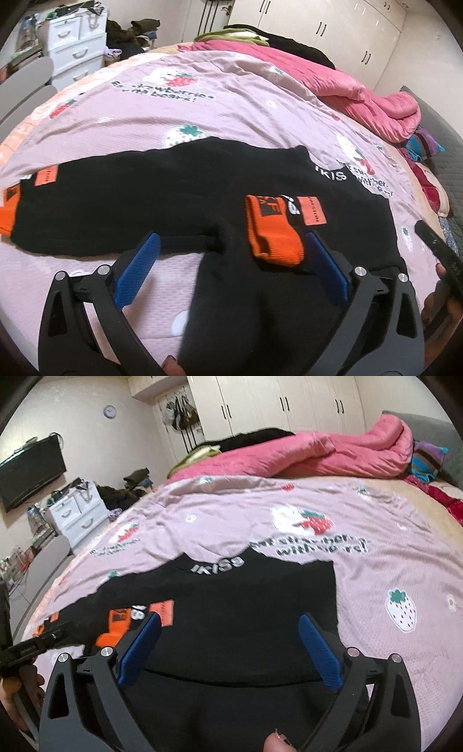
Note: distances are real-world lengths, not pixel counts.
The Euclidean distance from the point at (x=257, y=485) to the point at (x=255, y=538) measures 14.1 inches.
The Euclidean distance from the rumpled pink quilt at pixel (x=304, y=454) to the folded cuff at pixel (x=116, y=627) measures 35.5 inches.
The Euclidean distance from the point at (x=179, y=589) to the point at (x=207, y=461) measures 32.4 inches.
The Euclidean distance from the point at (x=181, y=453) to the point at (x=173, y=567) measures 130.6 inches.
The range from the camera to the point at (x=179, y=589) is 11.0 inches.
